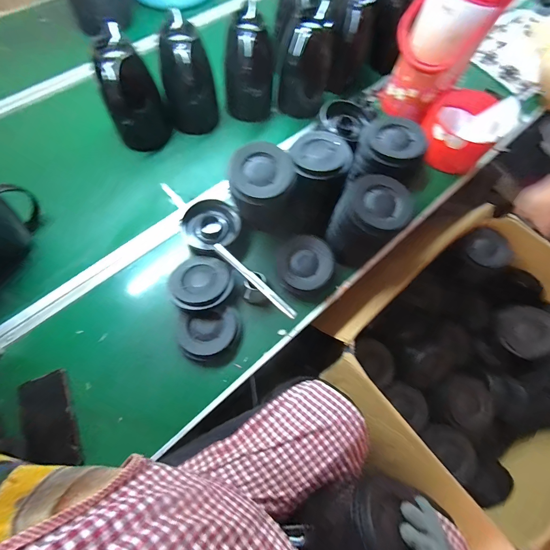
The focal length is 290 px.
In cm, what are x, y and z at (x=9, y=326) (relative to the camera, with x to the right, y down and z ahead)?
(-48.9, 9.6, 53.3)

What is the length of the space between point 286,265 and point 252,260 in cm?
7.8

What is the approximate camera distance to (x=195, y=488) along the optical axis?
0.983ft

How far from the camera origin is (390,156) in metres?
0.535

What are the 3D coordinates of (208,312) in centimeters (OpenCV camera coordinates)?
(-12.5, 7.0, 54.5)

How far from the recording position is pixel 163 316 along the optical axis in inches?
21.81

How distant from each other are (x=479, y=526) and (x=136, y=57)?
3.478 feet

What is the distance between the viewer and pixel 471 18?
0.570 m

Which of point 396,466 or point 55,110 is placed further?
point 55,110

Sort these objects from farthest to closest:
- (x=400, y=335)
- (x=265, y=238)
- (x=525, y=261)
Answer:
(x=525, y=261)
(x=400, y=335)
(x=265, y=238)

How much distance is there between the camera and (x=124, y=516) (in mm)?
232

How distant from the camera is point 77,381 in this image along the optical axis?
0.513 m

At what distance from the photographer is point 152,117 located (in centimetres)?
66.3

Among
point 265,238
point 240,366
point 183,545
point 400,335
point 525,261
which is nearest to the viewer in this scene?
point 183,545

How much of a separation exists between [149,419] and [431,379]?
2.060ft

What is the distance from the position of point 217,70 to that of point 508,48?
37.77 inches

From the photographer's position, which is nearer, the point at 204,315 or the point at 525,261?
the point at 204,315

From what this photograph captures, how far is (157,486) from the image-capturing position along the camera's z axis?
0.282 m

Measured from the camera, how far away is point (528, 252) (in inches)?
32.39

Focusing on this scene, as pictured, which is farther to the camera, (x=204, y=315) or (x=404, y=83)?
(x=404, y=83)

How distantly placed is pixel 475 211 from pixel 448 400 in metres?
0.492

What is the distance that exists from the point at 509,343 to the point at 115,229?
3.264 feet

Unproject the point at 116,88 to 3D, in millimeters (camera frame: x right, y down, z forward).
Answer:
(-304, -358, 556)
